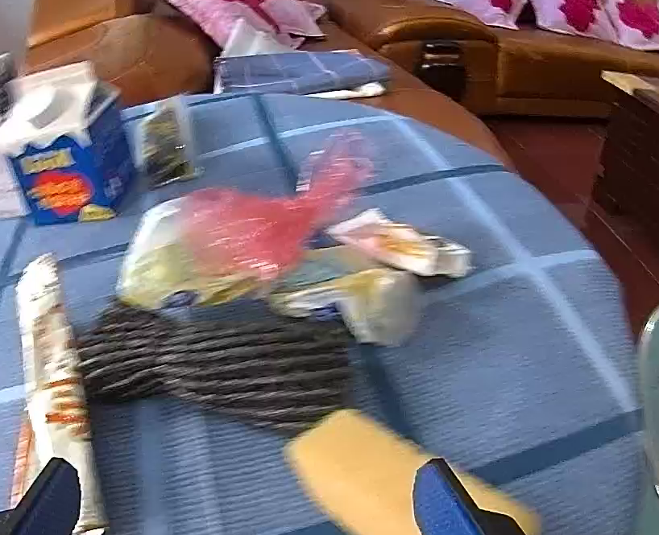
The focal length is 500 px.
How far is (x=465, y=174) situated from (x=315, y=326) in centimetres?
19.0

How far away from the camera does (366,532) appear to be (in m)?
0.14

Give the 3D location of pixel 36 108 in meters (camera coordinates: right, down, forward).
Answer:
(-0.187, -0.114, 0.278)

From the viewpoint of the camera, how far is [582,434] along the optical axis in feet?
0.59

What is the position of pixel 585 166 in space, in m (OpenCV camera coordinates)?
(0.980, -0.404, 1.694)

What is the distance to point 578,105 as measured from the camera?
1900 millimetres

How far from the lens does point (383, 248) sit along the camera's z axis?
0.835 feet

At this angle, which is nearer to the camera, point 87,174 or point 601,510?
point 601,510

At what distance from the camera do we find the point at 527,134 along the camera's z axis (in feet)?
6.13

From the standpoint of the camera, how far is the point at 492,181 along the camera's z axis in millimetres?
335

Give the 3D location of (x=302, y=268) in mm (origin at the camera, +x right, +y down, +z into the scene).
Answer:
(-13, 0, 239)

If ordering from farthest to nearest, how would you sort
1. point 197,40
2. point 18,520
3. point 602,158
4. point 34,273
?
point 602,158
point 197,40
point 34,273
point 18,520

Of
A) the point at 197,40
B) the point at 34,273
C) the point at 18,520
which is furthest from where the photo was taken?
the point at 197,40

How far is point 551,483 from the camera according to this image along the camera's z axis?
0.17m

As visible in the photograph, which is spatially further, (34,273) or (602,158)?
(602,158)

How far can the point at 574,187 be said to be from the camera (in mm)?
1576

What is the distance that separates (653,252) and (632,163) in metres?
0.27

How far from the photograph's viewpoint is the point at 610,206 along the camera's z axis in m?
1.44

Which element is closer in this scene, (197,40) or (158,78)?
(158,78)

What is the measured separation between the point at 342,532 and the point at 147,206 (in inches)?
10.51

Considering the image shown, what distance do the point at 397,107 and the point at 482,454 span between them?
3.098ft

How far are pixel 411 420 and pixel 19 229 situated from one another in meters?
0.32

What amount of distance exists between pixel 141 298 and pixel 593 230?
4.878 ft
